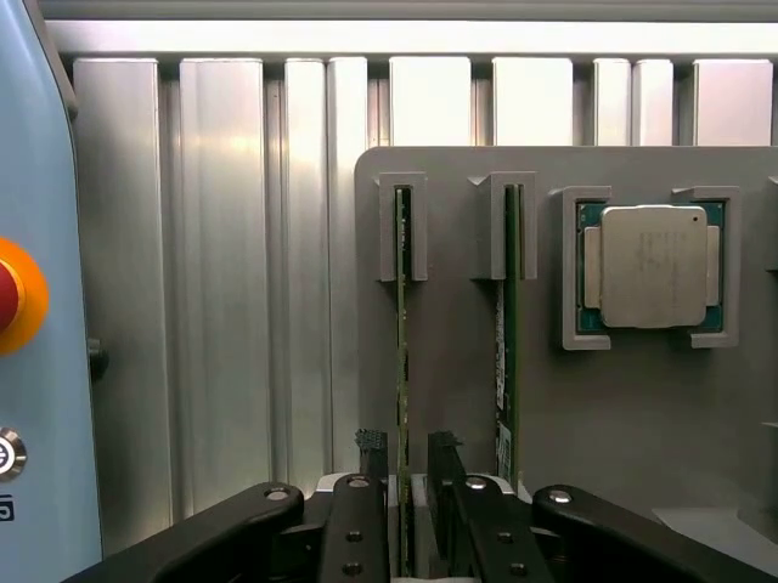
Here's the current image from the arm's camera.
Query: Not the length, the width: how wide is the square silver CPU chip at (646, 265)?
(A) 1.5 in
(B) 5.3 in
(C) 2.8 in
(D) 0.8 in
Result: A
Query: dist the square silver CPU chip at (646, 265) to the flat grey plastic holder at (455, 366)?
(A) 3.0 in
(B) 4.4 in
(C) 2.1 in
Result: A
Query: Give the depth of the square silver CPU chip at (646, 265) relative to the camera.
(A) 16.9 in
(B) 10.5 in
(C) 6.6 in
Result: C
